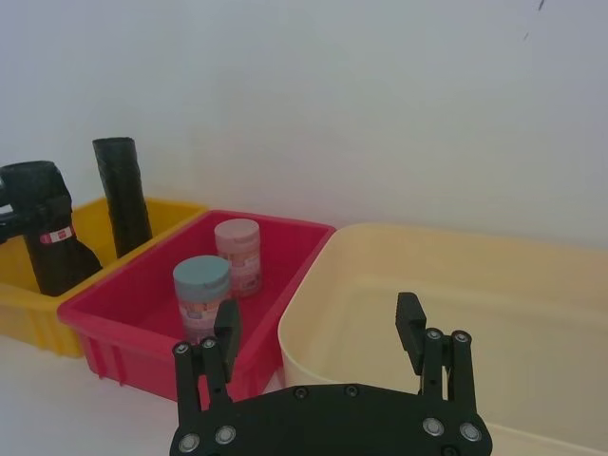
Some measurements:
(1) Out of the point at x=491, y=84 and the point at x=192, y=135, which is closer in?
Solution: point at x=491, y=84
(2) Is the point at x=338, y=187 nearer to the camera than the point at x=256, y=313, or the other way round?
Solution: point at x=256, y=313
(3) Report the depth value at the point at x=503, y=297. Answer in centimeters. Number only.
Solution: 41.3
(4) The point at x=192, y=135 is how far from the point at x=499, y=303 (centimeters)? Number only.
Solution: 45.3
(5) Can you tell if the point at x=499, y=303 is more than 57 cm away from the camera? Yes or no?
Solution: no
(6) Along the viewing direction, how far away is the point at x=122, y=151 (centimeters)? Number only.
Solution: 42.6
